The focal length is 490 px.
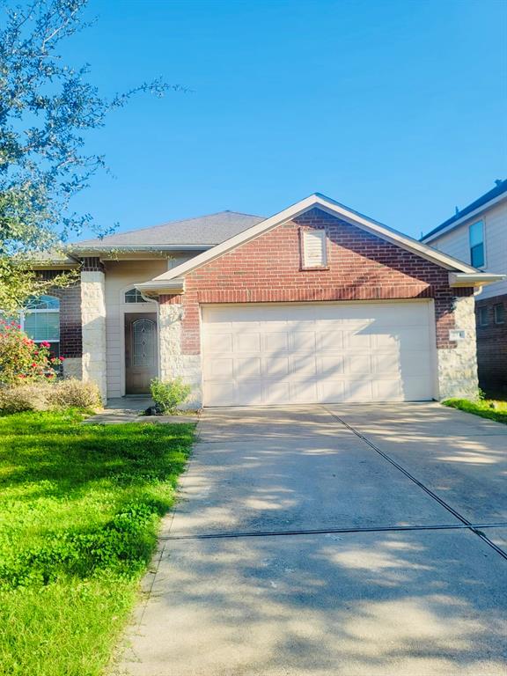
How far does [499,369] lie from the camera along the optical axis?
15.6 meters

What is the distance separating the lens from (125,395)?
13.6 meters

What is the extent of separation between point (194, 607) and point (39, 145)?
5077 millimetres

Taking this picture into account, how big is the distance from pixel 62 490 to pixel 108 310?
8938mm

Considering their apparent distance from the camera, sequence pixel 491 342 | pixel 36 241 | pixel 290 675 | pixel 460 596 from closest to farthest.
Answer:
1. pixel 290 675
2. pixel 460 596
3. pixel 36 241
4. pixel 491 342

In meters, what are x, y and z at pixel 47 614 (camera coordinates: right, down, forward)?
(-1.13, 1.52, 2.67)

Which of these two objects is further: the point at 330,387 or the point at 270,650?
the point at 330,387

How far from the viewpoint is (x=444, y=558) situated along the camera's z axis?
3439mm

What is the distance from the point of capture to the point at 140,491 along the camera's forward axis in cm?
480

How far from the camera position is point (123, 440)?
729 centimetres

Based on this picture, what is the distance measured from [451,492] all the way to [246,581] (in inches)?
102

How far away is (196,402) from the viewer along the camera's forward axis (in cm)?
1065

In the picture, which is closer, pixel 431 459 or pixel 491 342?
pixel 431 459

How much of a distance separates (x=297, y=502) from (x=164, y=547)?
1.44m

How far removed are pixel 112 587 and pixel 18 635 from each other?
1.97 ft

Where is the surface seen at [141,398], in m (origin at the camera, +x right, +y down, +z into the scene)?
(-3.06, 1.64, 13.24)

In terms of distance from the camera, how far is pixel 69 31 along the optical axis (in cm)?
569

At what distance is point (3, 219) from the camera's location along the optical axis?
5.16 meters

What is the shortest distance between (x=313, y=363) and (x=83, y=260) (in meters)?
6.54

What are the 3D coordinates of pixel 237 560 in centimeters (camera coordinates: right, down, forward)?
(-12, 160, 349)

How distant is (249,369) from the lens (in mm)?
10992

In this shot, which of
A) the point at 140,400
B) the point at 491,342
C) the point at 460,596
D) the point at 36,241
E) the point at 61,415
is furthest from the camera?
the point at 491,342

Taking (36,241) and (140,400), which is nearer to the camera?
(36,241)
